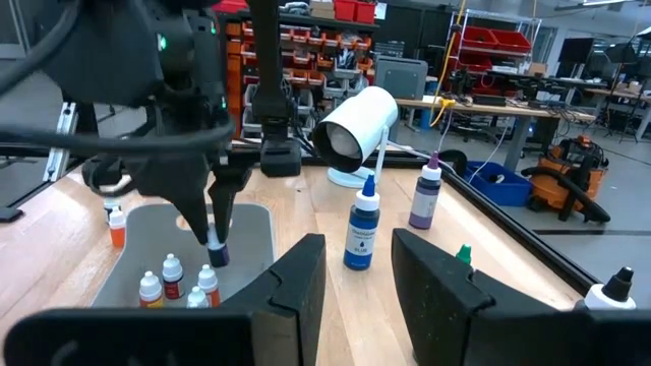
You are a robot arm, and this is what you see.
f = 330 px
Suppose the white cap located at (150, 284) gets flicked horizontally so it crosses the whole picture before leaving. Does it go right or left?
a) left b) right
b) right

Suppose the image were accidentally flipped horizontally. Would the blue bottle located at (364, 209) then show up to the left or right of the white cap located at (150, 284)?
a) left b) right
a) left

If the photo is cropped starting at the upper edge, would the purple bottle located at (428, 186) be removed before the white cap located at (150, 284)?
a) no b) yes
b) yes

